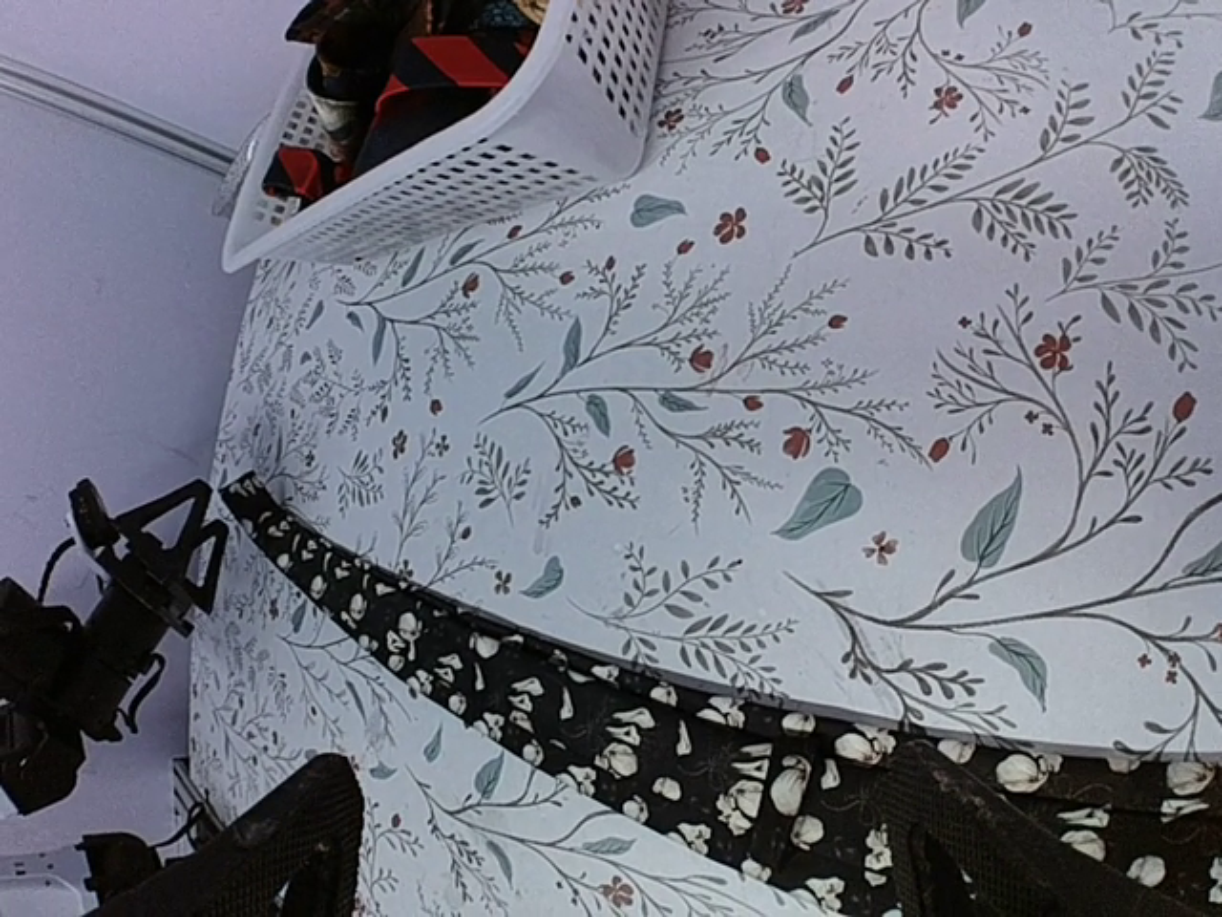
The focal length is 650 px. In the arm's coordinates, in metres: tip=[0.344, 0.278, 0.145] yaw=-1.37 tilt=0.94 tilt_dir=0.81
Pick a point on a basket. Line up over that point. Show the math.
Basket: at (562, 132)
Where the gripper would land: (872, 697)
Error right in the picture ≈ -0.073 m
Error up in the picture ≈ 0.220 m
Picture right, in the arm's axes = (cos(yaw), sin(yaw)) = (cos(-1.37), sin(-1.37)) = (0.199, -0.980)
Picture up, in the arm's axes = (-sin(yaw), cos(yaw)) = (0.980, 0.199)
Move = error right × picture right + error up × picture up = -0.073 × (0.199, -0.980) + 0.220 × (0.980, 0.199) = (0.201, 0.115) m
Target = tip + move = (0.344, 0.278) + (0.201, 0.115) = (0.545, 0.393) m
Distance to move = √(0.201² + 0.115²) = 0.232 m
Lined up before moving (within 0.02 m)? 0.232 ≥ 0.02, so no
